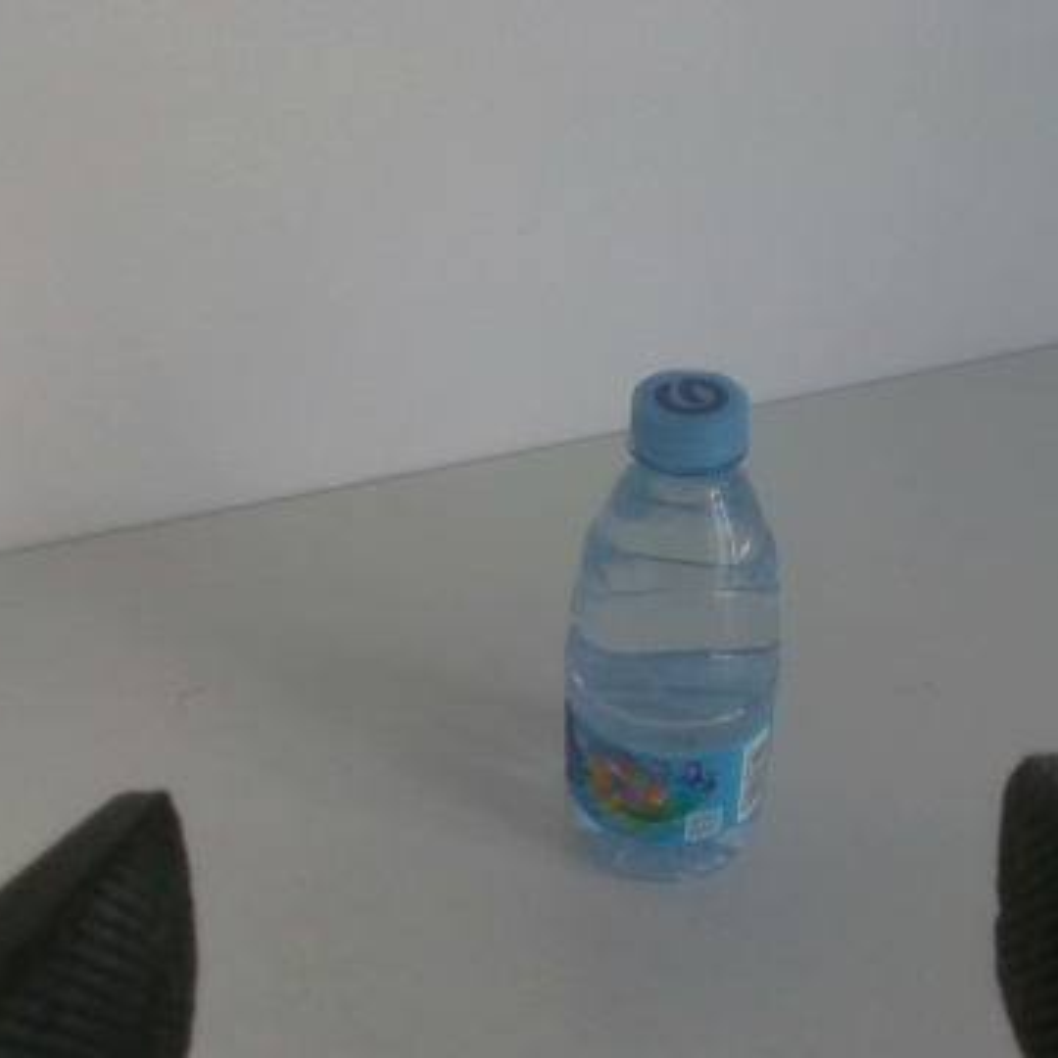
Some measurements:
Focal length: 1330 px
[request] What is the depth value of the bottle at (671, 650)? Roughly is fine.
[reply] Estimated at 35 centimeters.
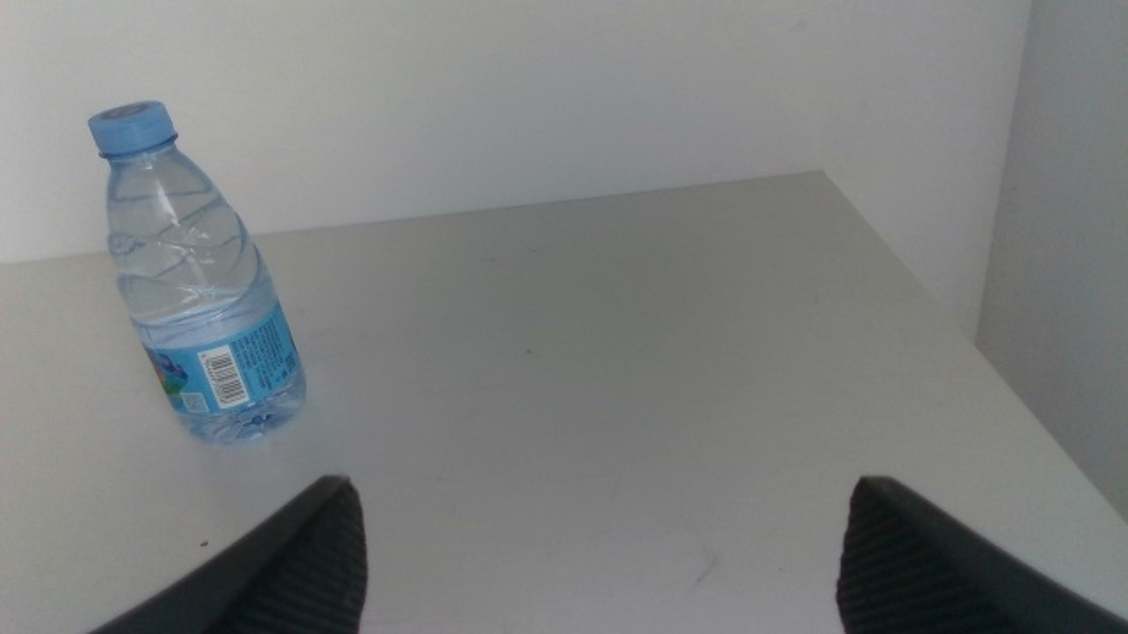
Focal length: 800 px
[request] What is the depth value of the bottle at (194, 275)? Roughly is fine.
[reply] Estimated at 36 centimeters.
